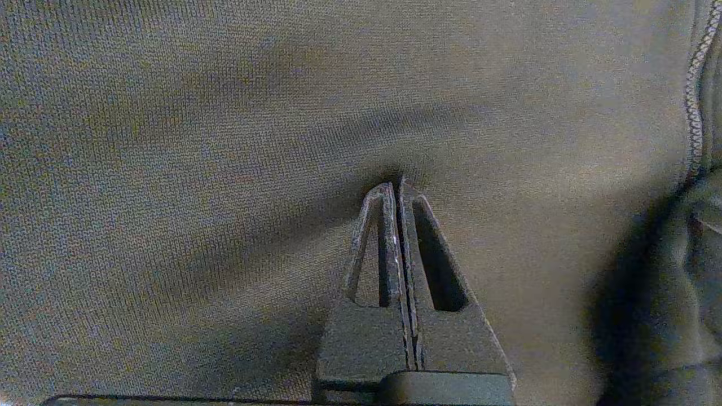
1. The knit seen at column 170, row 141 or the surface at column 347, row 128, which one's closer? Reply in plain English.
That's the knit seen at column 170, row 141.
2. Estimate the distance from the camera to the surface at column 425, row 157. Reply in plain English.
About 0.147 metres from the camera.
3. Would you say the surface at column 159, row 365 is behind the surface at column 522, row 292, depth-wise, from the camera's view? Reply YES or NO.
NO.
4. Camera-to-surface at column 578, row 77 range? Reply in plain English.
Its depth is about 0.169 metres.
5. How far does the surface at column 522, row 292 sit from the surface at column 347, row 128? Reply in plain English.
They're about 0.121 metres apart.
6. I want to know how far the surface at column 189, row 374 is from the camera. Reply in plain English.
The camera is 0.112 metres from the surface at column 189, row 374.
7. What is the depth value of the surface at column 250, row 344? Reply in plain English.
The camera is 0.120 metres from the surface at column 250, row 344.
8. Determine the distance from the knit seen at column 170, row 141 to the surface at column 189, row 374. Reply in plain English.
Close to 0.071 metres.
